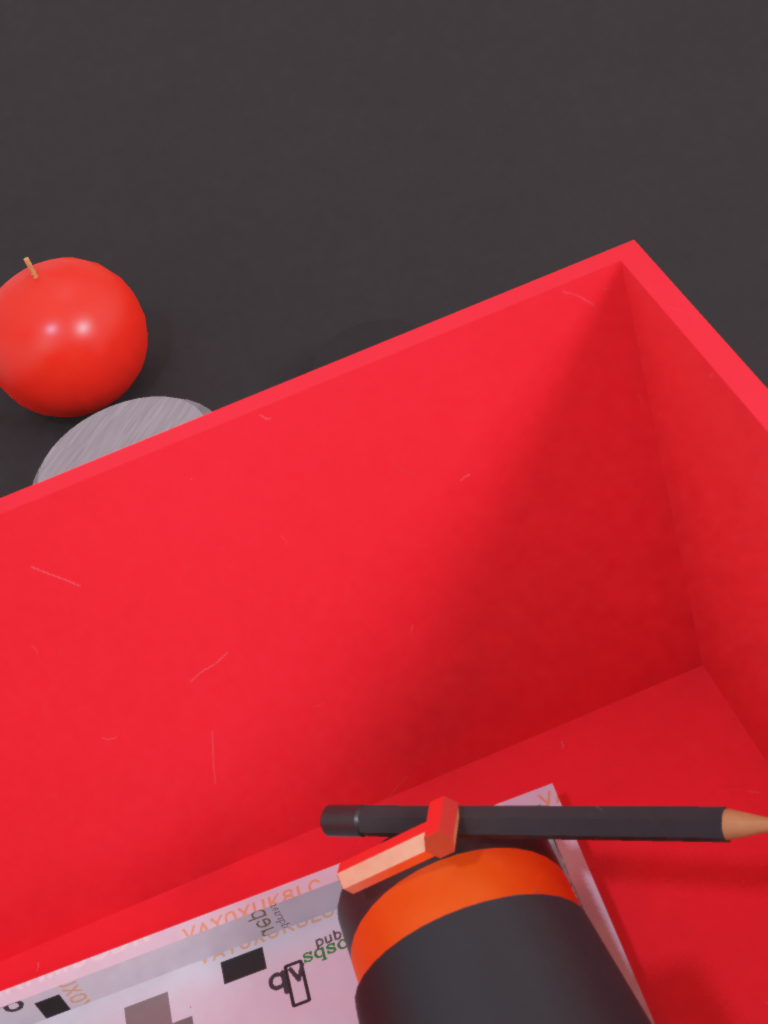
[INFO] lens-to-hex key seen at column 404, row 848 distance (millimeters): 394
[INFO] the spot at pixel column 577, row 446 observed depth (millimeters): 449
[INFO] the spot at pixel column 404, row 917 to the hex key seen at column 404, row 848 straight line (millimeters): 22
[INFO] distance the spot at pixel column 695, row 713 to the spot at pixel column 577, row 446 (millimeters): 114
